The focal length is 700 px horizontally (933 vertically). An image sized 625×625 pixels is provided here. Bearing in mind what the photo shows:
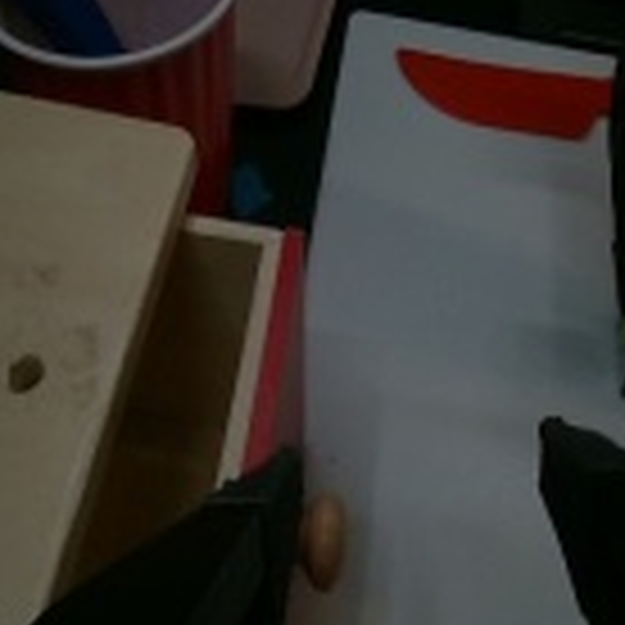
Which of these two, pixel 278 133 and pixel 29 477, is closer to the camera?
pixel 29 477

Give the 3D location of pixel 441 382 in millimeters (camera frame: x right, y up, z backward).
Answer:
(55, -22, -294)

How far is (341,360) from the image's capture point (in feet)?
0.985

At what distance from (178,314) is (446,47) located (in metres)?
0.245

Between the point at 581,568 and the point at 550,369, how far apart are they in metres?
0.184

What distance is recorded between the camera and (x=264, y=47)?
0.407m

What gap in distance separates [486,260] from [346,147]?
89 mm

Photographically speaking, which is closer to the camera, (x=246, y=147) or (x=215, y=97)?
(x=215, y=97)

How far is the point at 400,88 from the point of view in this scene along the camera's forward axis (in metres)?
0.391

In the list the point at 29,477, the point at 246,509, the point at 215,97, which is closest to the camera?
the point at 246,509

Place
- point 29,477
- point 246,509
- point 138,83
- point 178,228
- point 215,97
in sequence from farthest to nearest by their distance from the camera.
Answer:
point 215,97
point 138,83
point 178,228
point 29,477
point 246,509

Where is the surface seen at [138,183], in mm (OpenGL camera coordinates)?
(-48, 27, -205)

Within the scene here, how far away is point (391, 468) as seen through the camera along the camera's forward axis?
27.4cm

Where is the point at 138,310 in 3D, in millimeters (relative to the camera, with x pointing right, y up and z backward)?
(-44, 0, -184)

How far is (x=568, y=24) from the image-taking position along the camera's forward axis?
0.422m

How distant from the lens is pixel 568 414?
28.5 centimetres

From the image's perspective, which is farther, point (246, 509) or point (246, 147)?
point (246, 147)

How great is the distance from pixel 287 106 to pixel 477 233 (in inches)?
4.43

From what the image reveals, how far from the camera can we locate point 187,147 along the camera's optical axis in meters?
0.212

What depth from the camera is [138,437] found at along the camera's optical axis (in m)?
0.276

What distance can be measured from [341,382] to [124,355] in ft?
0.432

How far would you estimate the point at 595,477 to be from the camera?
0.364ft

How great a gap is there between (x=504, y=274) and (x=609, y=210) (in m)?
0.069
